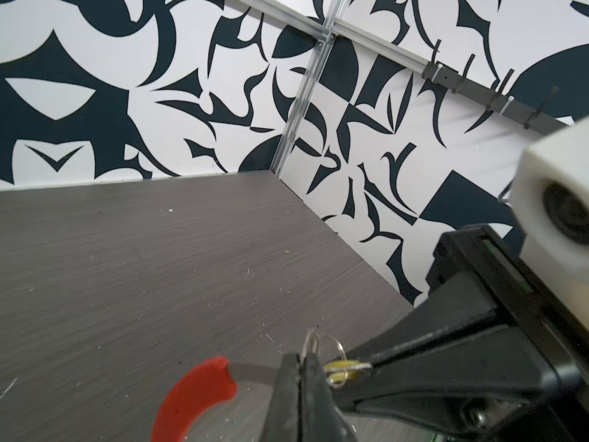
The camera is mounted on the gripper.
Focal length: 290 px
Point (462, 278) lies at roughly 12.8 centimetres from the camera.
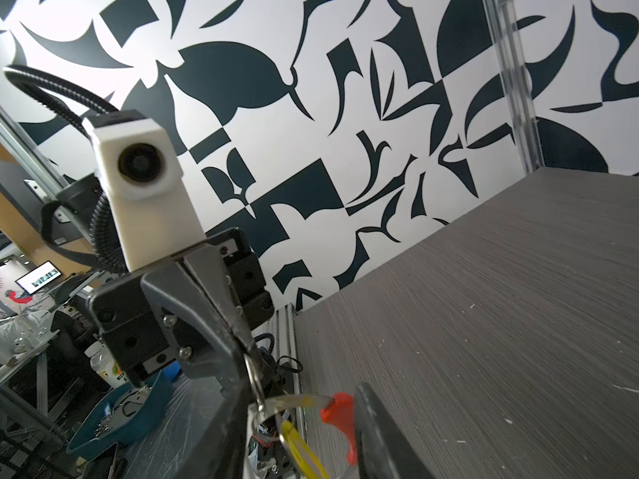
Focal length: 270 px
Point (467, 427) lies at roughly 33.3 centimetres from the camera.
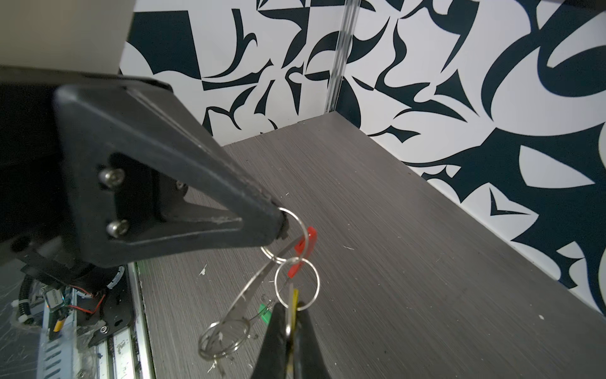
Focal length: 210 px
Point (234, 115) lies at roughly 67.3 centimetres from the camera.
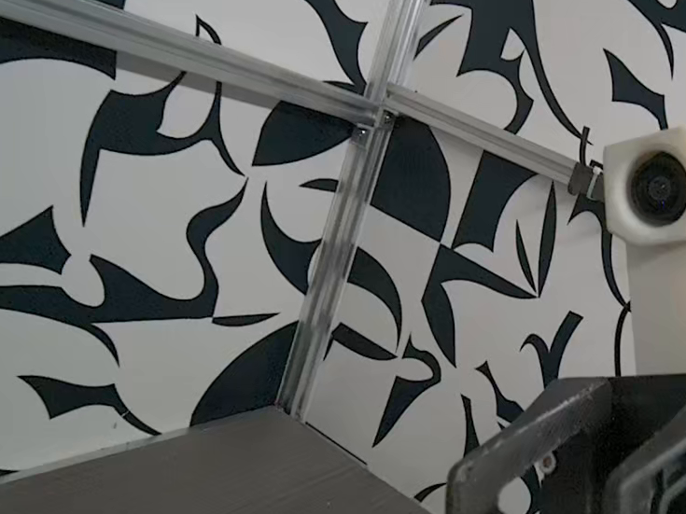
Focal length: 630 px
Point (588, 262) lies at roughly 72.7 centimetres from the camera.
